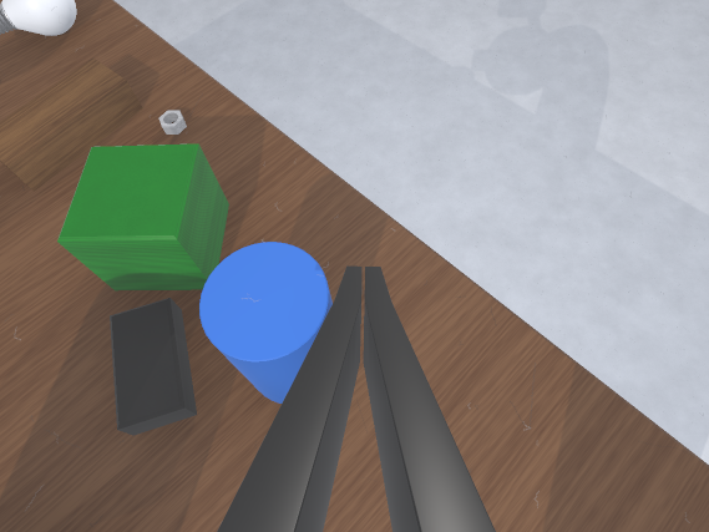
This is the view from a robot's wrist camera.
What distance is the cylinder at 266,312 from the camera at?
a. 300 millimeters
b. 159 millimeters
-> b
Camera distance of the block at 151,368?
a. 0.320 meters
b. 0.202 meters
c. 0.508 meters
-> b
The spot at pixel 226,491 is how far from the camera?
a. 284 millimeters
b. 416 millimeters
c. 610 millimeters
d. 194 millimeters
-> d
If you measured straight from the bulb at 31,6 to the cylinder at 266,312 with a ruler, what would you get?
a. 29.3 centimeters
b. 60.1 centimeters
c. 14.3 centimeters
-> a
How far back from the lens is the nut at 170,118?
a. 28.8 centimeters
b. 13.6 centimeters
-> a
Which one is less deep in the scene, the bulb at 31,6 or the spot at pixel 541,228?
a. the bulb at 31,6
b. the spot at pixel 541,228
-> a
